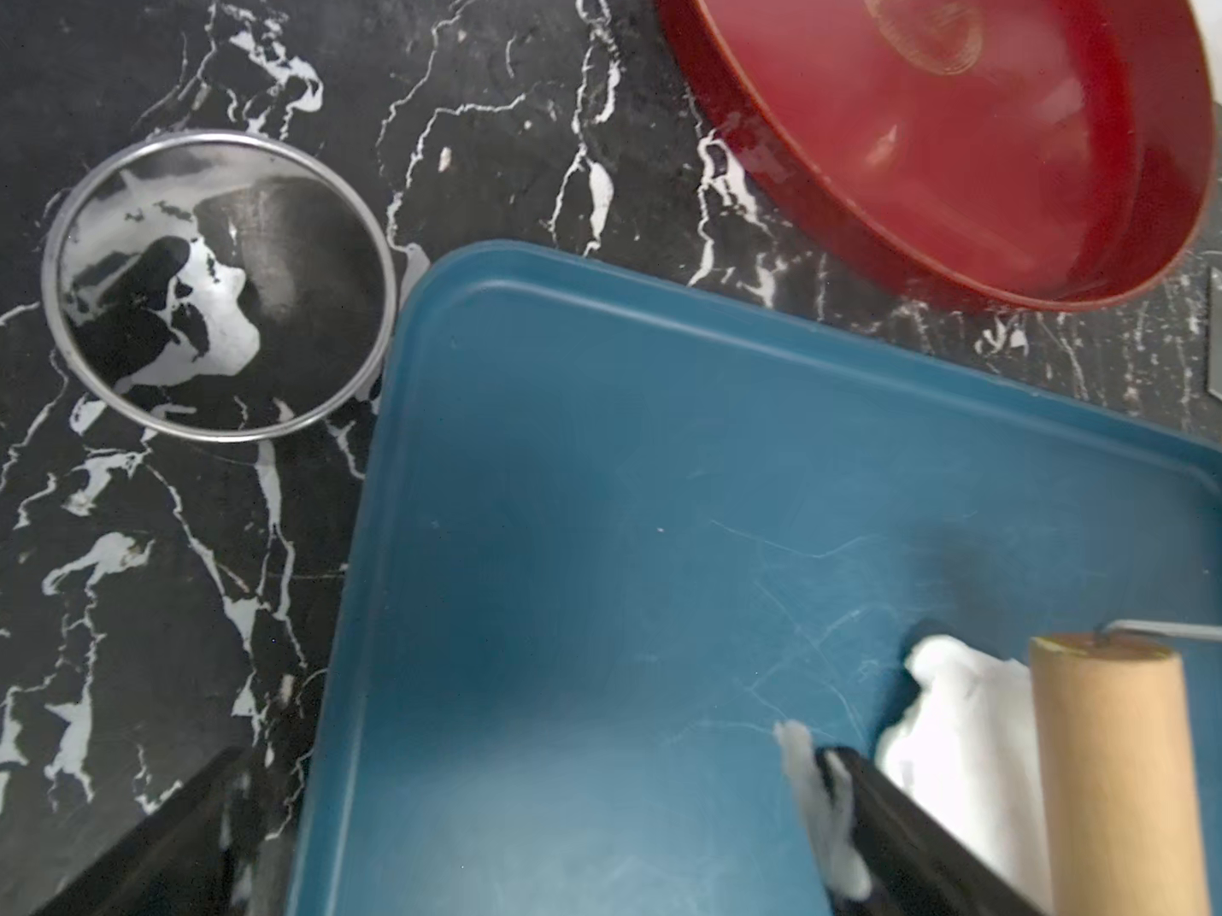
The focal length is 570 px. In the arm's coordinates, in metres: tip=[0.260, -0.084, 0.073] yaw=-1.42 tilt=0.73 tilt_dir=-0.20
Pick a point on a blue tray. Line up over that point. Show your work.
Blue tray: pixel (688, 496)
Going straight down, the gripper lands at: (472, 701)
Gap right in the picture ≈ 0.068 m
Gap up in the picture ≈ 0.055 m
Picture right, in the arm's axes = (cos(yaw), sin(yaw)) = (cos(-1.42), sin(-1.42)) = (0.150, -0.989)
Picture up, in the arm's axes = (-sin(yaw), cos(yaw)) = (0.989, 0.150)
Move = gap right · picture right + gap up · picture up = 0.068 · (0.150, -0.989) + 0.055 · (0.989, 0.150) = (0.065, -0.059) m
New position = tip + move = (0.260, -0.084) + (0.065, -0.059) = (0.325, -0.143) m
Distance to move = √(0.065² + (-0.059)²) = 0.088 m
Lined up to begin with (within 0.02 m)? 0.088 ≥ 0.02, so no
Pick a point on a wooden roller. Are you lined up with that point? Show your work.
Wooden roller: pixel (1109, 688)
Going straight down, the gripper lands at: (472, 701)
Gap right in the picture ≈ 0.167 m
Gap up in the picture ≈ 0.003 m
Picture right, in the arm's axes = (cos(yaw), sin(yaw)) = (cos(-1.42), sin(-1.42)) = (0.150, -0.989)
Picture up, in the arm's axes = (-sin(yaw), cos(yaw)) = (0.989, 0.150)
Move = gap right · picture right + gap up · picture up = 0.167 · (0.150, -0.989) + 0.003 · (0.989, 0.150) = (0.028, -0.165) m
New position = tip + move = (0.260, -0.084) + (0.028, -0.165) = (0.288, -0.249) m
Distance to move = √(0.028² + (-0.165)²) = 0.167 m
Lined up (within 0.02 m)? 0.167 ≥ 0.02, so no
